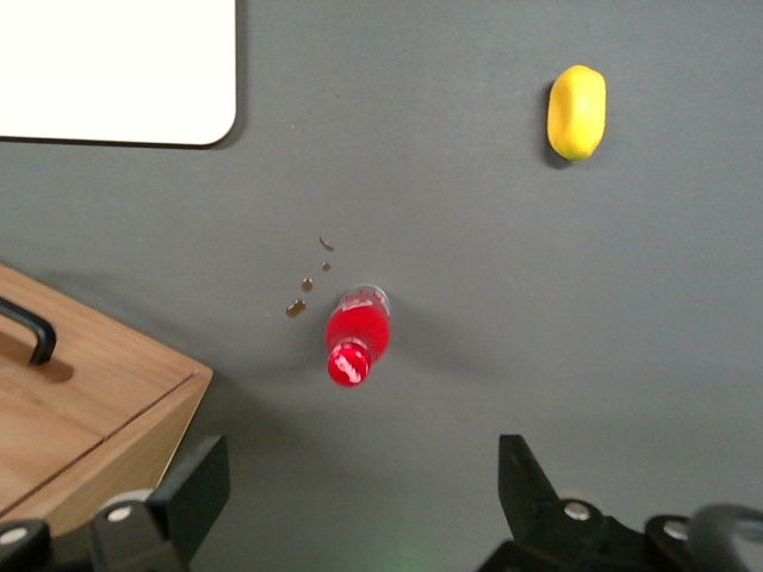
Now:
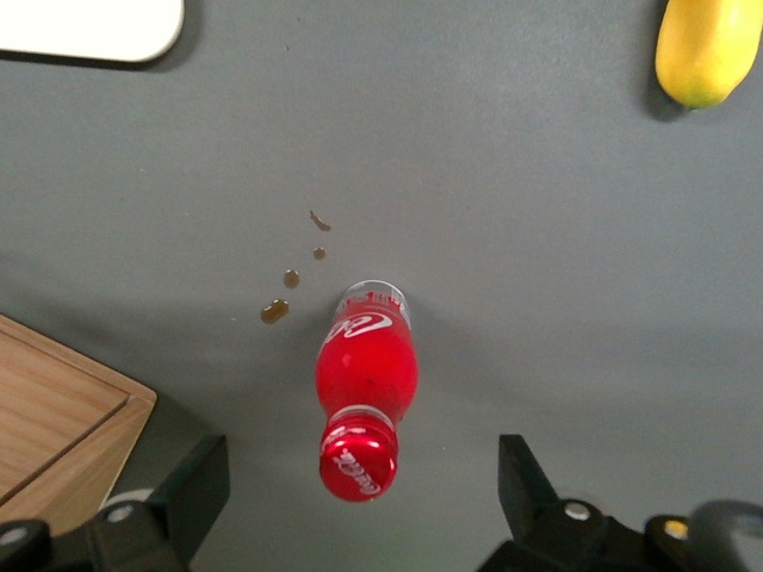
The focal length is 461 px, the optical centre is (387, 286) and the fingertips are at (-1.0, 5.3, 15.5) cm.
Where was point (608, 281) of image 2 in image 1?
[534, 281]
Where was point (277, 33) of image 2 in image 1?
[296, 122]
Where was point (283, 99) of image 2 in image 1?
[300, 164]
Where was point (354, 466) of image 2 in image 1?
[346, 365]
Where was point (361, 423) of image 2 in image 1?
[350, 345]
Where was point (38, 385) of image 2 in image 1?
[138, 358]
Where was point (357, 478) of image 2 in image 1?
[347, 372]
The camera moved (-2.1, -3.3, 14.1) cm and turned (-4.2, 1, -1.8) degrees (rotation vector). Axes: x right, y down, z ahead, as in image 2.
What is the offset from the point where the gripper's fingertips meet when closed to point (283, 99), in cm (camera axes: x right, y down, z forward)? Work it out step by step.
Match in image 1: (300, 164)
Lens distortion: small
Without the rotation = (300, 164) rotated by (4.2, -1, 1.8) degrees = (294, 124)
Disparity in y = 124 - 99 = 25 px
Pixels from centre = 124 - 286 = -162 px
Depth = (focal length * move down - pixels from centre * move ahead) / disparity = (461 * (-3.3) - (-162) * 14.1) / 25 = (-1521.3 - (-2284.2)) / 25 = 762.9 / 25 = 30.5 cm
Right of the camera = (x - centre x) * depth / focal length = (283 - 387) * 30.5 / 461 = -6.9 cm
Down from the camera = (y - centre y) * depth / focal length = (99 - 286) * 30.5 / 461 = -12.4 cm
From the fingertips = (right, down, depth) - fingertips = (-6.9, -12.4, 30.5) - (-1.0, 5.3, 15.5) = (-5.9, -17.7, 15.0) cm
Would the fingertips close on that exact spot? no
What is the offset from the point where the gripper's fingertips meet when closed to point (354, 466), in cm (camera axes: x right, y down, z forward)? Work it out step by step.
Match in image 1: (346, 365)
Lens distortion: small
Without the rotation = (346, 365) rotated by (4.2, -1, 1.8) degrees = (336, 329)
Disparity in y = 329 - 466 = -137 px
Pixels from centre = 329 - 286 = 43 px
Depth = (focal length * move down - pixels from centre * move ahead) / disparity = (461 * (-3.3) - 43 * 14.1) / (-137) = (-1521.3 - 606.3) / (-137) = -2127.6 / (-137) = 15.5 cm
Right of the camera = (x - centre x) * depth / focal length = (354 - 387) * 15.5 / 461 = -1.1 cm
Down from the camera = (y - centre y) * depth / focal length = (466 - 286) * 15.5 / 461 = 6.1 cm
From the fingertips = (right, down, depth) - fingertips = (-1.1, 6.1, 15.5) - (-1.0, 5.3, 15.5) = (-0.1, 0.8, 0.0) cm
Would the fingertips close on that exact spot? yes
